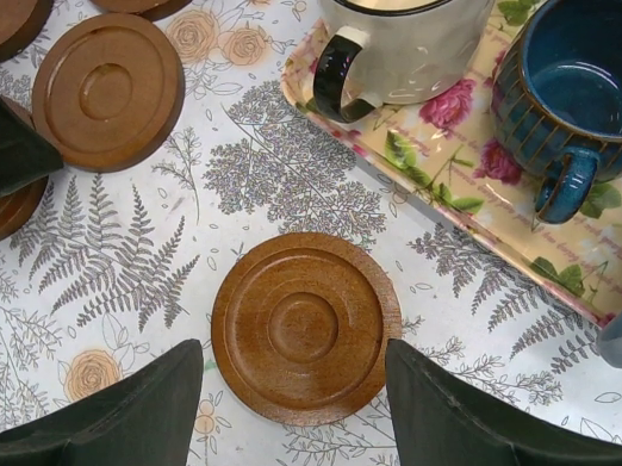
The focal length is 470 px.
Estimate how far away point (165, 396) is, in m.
0.109
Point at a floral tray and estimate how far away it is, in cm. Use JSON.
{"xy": [437, 149], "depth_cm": 26.8}
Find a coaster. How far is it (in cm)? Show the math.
Pixel: (305, 316)
Edge pixels: (306, 234), (306, 424)
Apparent size = 424 − 234 = 190 px
Physical size ≈ 10.7 cm
Distance = focal length × physical size ÷ apparent size = 470 × 10.7 ÷ 190 = 26.5 cm
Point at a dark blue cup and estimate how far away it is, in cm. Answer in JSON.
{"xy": [584, 107], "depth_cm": 24.7}
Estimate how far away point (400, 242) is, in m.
0.270
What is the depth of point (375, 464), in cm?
25.9
